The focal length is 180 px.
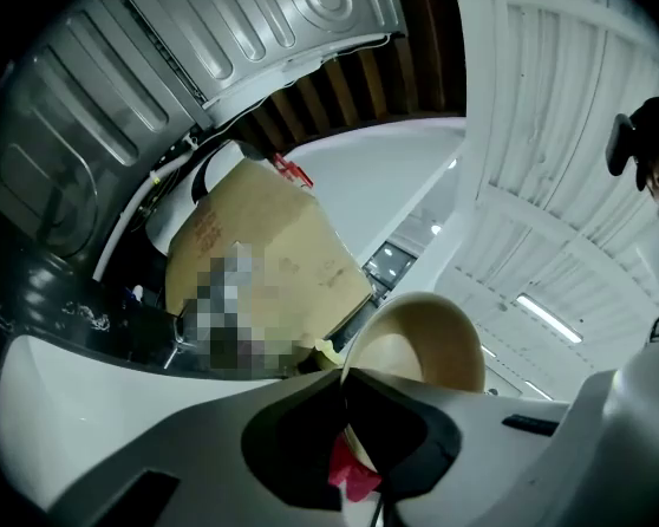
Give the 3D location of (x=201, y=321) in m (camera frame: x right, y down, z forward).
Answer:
(-0.187, 0.081, 0.225)

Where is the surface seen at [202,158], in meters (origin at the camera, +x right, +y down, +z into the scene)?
(-0.821, -0.675, 0.953)

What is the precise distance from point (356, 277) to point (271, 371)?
1.202 ft

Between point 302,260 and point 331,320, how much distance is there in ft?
1.14

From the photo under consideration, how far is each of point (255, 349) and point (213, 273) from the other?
197 millimetres

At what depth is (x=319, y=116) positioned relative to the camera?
137.8 centimetres

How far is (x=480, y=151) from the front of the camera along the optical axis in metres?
1.01

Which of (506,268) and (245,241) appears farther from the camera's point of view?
(506,268)

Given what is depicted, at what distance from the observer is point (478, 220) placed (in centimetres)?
172.7

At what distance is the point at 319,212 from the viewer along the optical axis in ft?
1.13

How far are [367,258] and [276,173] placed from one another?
0.66m

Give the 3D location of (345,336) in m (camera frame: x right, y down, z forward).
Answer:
(0.146, 0.698, 1.621)

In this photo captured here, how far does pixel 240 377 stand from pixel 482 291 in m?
3.59

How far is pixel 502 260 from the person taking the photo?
176.8 cm

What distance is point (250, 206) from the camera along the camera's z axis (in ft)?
1.27

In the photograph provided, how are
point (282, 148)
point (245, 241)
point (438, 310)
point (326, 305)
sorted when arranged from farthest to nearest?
point (282, 148) → point (326, 305) → point (245, 241) → point (438, 310)

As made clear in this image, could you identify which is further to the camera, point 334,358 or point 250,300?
point 334,358

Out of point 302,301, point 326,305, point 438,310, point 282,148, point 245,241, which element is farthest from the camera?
point 282,148

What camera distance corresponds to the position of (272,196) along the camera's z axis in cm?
37.0

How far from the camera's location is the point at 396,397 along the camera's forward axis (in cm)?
5.8

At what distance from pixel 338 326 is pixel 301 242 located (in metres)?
0.48

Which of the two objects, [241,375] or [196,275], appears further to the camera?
[196,275]

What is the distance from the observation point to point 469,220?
155.4 cm
